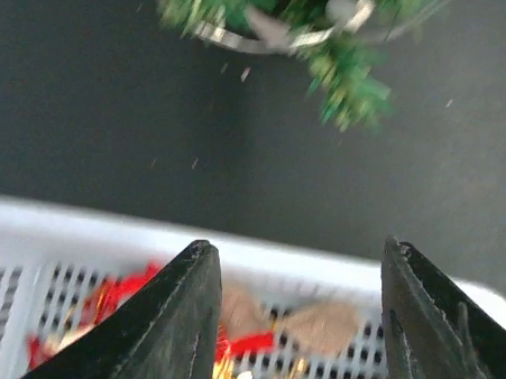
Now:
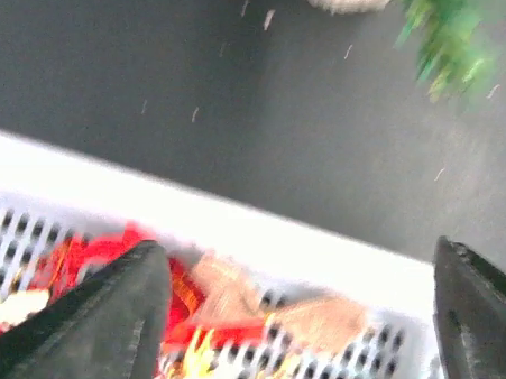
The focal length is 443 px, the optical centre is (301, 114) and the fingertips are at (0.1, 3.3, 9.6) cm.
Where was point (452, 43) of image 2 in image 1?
[347, 88]
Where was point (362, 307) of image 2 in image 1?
[355, 308]
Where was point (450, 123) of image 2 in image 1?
[415, 135]
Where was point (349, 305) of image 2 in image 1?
[343, 308]
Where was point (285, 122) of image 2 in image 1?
[270, 158]
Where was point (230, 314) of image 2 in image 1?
[243, 328]
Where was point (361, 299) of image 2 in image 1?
[353, 301]
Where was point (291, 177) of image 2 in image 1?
[280, 205]
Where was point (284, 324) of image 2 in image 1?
[290, 332]
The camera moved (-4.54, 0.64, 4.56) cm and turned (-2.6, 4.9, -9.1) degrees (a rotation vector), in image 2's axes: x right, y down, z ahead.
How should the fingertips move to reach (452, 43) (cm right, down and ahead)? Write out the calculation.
Match in image 1: (347, 88)
Lens distortion: small
With the camera's turn undone = (347, 88) rotated by (2.6, -4.9, 9.1) degrees = (314, 73)
Shift in x = 314 - 452 = -138 px
Pixels from centre = 314 - 301 = 13 px
Depth = (focal length * move right - pixels from centre * move ahead) / shift = (443 * (-4.54) - 13 * 4.56) / (-138) = (-2011.22 - 59.28) / (-138) = -2070.5 / (-138) = 15.0 cm
Right of the camera = (x - centre x) * depth / focal length = (452 - 301) * 15.0 / 443 = 5.1 cm
Down from the camera = (y - centre y) * depth / focal length = (43 - 114) * 15.0 / 443 = -2.4 cm
Offset = (right, down, depth) - fingertips = (5.1, -2.4, 15.0) - (0.1, 3.3, 9.6) = (5.0, -5.7, 5.4) cm
Between the fingers? no
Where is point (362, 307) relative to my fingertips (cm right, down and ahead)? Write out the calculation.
Match in image 1: (355, 308)
Lens distortion: small
With the camera's turn undone = (355, 308) rotated by (2.6, -4.9, 9.1) degrees = (287, 287)
Shift in x = 287 - 362 = -75 px
Pixels from centre = 287 - 301 = -14 px
Depth = (focal length * move right - pixels from centre * move ahead) / shift = (443 * (-4.54) - (-14) * 4.56) / (-75) = (-2011.22 - (-63.84)) / (-75) = -1947.38 / (-75) = 26.0 cm
Right of the camera ~ 3.6 cm
Down from the camera ~ 11.5 cm
Offset = (right, down, depth) - fingertips = (3.6, 11.5, 26.0) - (0.1, 3.3, 9.6) = (3.5, 8.2, 16.4) cm
Between the fingers? no
